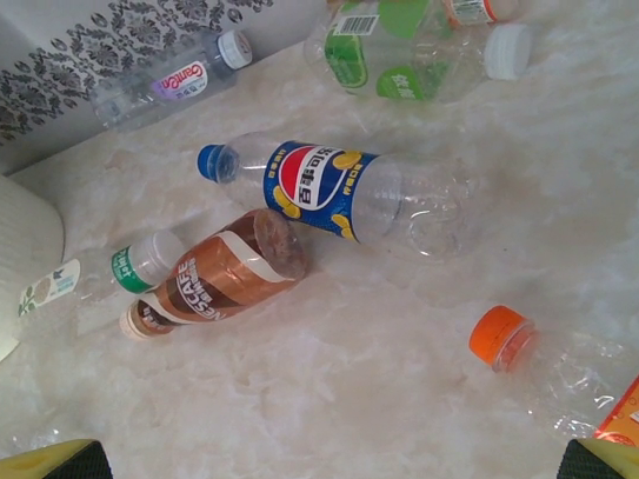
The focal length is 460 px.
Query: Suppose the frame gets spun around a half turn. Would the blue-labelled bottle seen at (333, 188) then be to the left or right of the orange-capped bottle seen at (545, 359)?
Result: Right
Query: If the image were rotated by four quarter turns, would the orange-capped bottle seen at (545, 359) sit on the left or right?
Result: Right
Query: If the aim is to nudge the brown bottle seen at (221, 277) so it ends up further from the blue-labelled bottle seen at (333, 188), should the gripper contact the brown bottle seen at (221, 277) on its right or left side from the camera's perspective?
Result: Right
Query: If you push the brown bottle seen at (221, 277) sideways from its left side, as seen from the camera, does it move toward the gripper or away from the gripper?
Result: Toward the gripper
